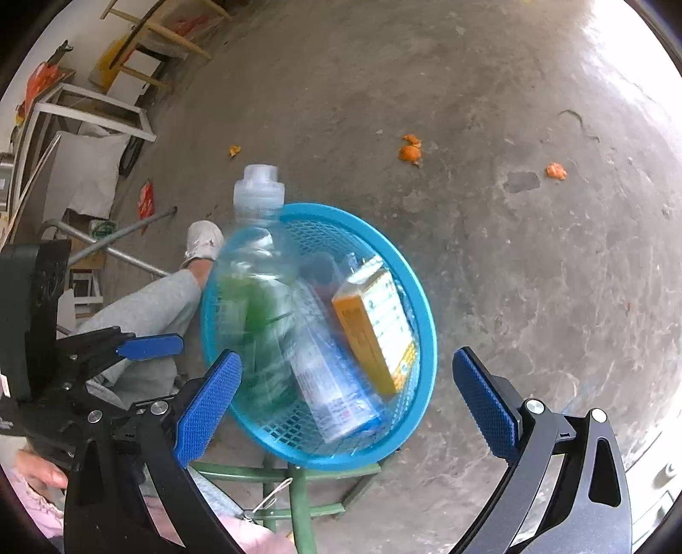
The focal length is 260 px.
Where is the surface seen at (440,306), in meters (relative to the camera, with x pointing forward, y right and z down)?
(0.374, 0.137, 0.038)

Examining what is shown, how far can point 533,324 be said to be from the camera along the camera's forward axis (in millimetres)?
314

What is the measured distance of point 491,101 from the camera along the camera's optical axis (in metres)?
0.327

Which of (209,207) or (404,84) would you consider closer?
(404,84)

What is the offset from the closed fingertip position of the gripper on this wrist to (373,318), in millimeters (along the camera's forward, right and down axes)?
(100, 21, -3)

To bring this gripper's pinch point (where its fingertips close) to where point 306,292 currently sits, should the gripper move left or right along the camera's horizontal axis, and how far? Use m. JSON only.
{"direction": "left", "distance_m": 0.038}

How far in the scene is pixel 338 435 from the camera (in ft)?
0.569

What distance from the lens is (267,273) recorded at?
0.198 m

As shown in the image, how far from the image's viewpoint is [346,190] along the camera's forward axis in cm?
43.9

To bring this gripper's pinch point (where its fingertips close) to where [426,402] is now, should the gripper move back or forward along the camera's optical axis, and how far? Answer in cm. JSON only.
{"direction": "forward", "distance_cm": 4.4}

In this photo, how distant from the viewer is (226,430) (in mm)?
566

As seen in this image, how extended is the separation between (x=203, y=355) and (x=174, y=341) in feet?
1.655

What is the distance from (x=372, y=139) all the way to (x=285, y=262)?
13.10 inches

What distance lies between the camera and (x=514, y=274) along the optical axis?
32.9 centimetres

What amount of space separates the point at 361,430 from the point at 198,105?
1.067m

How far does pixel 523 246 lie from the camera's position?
323mm

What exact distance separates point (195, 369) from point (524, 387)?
0.776 metres

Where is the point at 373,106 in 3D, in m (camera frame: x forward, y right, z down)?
(0.417, 0.046, -0.331)

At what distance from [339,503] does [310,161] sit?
73.3cm

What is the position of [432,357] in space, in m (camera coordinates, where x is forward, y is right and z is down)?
(0.171, 0.058, 0.053)

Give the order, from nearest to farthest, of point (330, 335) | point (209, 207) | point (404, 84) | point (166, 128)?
1. point (330, 335)
2. point (404, 84)
3. point (209, 207)
4. point (166, 128)

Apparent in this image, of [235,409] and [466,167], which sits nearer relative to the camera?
[235,409]

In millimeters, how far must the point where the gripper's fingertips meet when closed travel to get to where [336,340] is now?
103

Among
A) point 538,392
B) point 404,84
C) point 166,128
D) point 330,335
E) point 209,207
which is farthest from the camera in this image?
point 166,128

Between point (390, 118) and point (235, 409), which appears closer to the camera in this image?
point (235, 409)

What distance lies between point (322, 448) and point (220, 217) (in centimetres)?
55.5

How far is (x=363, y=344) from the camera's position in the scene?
0.769 feet
